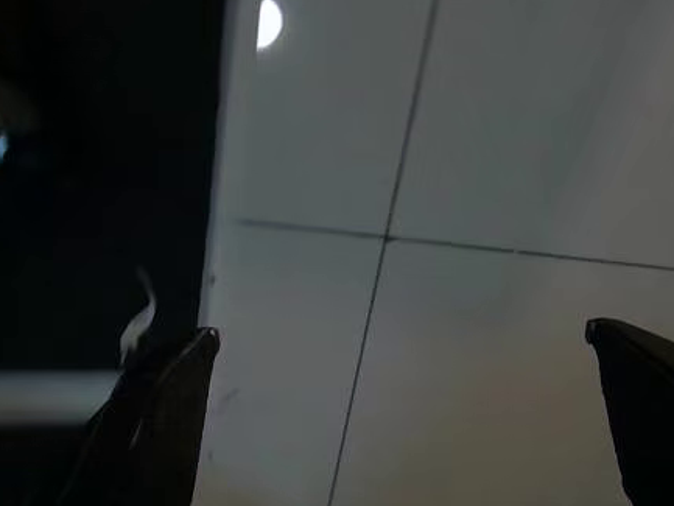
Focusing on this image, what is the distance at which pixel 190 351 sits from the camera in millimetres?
98

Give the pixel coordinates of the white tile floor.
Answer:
[537,122]

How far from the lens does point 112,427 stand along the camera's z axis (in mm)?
77

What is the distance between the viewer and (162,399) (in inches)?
3.30

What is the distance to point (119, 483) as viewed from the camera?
0.070 meters

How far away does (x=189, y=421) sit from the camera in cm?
9.5
